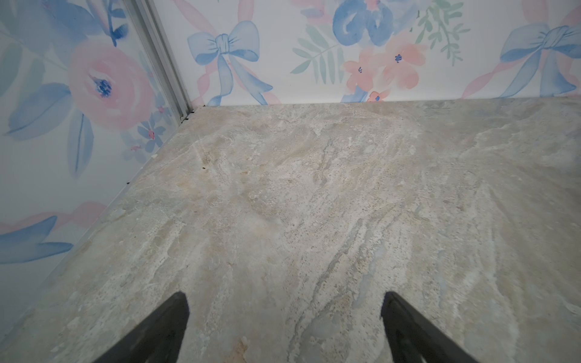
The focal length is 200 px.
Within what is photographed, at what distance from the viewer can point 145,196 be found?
0.26m

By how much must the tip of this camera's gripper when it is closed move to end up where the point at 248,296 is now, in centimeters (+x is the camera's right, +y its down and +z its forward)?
(-3.1, 3.5, 7.2)

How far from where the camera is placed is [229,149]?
0.32 meters

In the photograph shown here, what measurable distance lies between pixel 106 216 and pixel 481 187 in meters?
0.44

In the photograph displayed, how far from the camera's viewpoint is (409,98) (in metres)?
0.40

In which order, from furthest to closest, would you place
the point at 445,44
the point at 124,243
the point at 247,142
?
1. the point at 445,44
2. the point at 247,142
3. the point at 124,243

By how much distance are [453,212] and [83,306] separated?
353mm

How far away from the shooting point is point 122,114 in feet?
1.12

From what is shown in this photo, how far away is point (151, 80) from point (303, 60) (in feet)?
0.99

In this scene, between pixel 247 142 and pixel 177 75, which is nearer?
pixel 247 142

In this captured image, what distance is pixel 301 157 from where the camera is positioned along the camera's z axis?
28.8 centimetres

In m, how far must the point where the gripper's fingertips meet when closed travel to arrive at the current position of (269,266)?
0.09

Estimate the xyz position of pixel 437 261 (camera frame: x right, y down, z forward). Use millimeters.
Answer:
(130, 61, 173)

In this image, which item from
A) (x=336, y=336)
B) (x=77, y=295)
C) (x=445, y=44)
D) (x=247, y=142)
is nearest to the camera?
(x=336, y=336)

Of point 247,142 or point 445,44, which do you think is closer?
point 247,142

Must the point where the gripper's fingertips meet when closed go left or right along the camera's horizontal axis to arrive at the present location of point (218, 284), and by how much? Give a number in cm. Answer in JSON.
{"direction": "left", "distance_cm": 5.9}

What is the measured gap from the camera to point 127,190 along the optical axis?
0.901 feet

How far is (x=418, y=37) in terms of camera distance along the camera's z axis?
35.4 cm

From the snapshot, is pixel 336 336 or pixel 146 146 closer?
pixel 336 336

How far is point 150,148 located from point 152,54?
6.65 inches

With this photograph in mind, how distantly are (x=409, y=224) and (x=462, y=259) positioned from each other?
1.78 inches

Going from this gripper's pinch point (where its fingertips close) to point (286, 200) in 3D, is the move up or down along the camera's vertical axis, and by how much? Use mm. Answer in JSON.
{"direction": "up", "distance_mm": 34}

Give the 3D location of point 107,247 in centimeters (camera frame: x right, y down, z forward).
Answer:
(-18.8, 6.2, 21.4)

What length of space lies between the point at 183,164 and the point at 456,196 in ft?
1.14

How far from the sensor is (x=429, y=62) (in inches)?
14.70

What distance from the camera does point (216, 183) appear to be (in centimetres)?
26.6

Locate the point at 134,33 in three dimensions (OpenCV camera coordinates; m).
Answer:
(-0.273, -0.257, 0.365)
